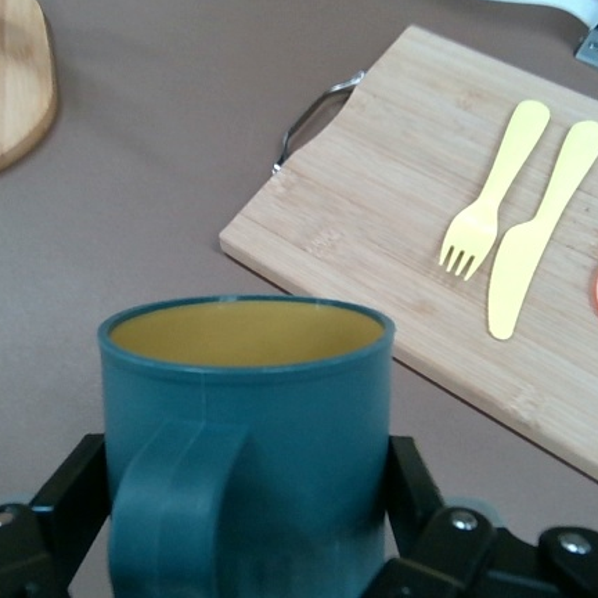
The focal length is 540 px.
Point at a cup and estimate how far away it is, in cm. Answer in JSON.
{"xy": [251, 445], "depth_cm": 10.6}
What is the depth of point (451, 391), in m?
0.28
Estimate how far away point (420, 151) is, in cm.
34.2
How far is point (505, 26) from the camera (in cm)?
42.5
